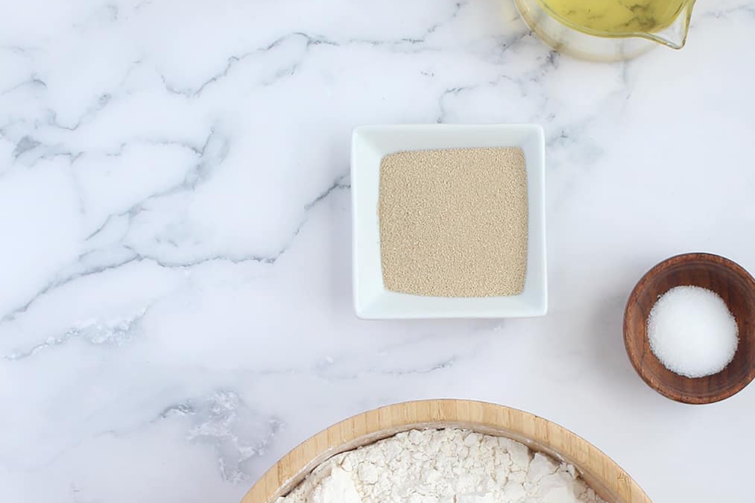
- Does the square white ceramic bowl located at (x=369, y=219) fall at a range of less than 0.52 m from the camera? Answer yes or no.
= no
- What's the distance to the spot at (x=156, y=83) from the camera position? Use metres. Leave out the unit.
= 0.682
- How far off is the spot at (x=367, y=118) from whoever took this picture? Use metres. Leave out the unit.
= 0.679
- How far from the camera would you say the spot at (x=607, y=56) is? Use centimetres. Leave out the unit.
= 66.8
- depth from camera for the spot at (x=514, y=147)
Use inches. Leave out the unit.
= 26.1
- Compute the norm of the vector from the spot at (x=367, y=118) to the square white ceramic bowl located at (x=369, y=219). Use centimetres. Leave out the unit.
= 5.8
